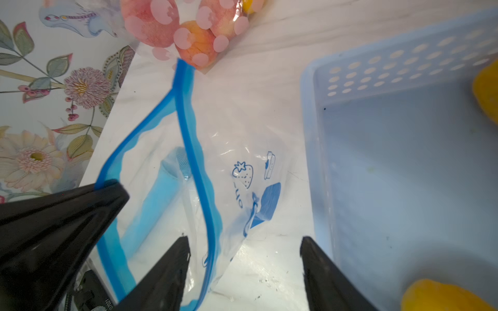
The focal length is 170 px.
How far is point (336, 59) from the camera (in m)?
0.14
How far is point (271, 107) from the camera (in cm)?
24.0
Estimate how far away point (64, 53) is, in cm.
35.6
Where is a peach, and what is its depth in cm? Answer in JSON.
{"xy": [151, 17], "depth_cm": 19.4}
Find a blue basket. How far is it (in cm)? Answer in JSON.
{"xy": [402, 136], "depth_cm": 17.6}
